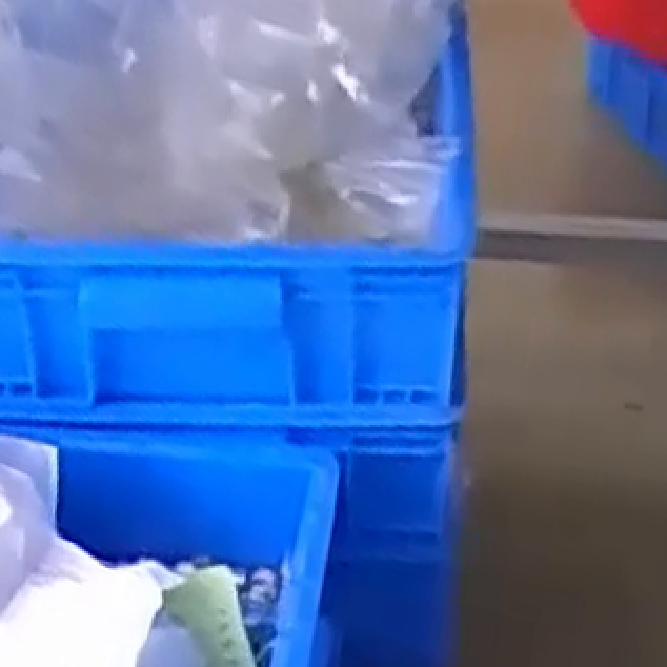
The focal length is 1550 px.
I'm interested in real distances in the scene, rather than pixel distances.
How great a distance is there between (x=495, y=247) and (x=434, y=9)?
36.8 centimetres

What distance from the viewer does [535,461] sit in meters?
1.331

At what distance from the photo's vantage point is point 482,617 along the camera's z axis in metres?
1.406

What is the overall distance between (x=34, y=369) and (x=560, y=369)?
59.2 cm

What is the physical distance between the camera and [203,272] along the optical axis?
77.2cm

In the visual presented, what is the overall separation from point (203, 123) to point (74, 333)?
169 mm

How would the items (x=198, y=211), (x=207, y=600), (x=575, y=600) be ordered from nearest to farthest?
(x=207, y=600) → (x=198, y=211) → (x=575, y=600)

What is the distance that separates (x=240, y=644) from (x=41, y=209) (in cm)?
25.4

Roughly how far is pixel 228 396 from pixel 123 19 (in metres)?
0.277

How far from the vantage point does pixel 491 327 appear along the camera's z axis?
1289 millimetres

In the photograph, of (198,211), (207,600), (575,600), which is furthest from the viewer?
(575,600)

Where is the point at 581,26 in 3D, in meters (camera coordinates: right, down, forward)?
(0.235, -0.291, 1.501)

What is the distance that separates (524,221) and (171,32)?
414mm

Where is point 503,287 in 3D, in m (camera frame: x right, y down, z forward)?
(0.138, -0.037, 1.270)

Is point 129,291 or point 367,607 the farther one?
point 367,607

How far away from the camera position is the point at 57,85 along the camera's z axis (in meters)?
0.879

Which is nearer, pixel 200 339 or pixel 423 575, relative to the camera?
pixel 200 339

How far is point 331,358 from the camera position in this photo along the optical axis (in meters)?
0.803

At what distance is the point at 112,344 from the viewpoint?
2.629 ft

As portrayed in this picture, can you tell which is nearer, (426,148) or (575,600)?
(426,148)

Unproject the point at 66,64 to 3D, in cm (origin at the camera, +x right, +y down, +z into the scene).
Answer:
(-15.6, -15.7, 90.2)

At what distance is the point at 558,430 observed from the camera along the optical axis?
1316mm

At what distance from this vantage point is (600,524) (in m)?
1.336
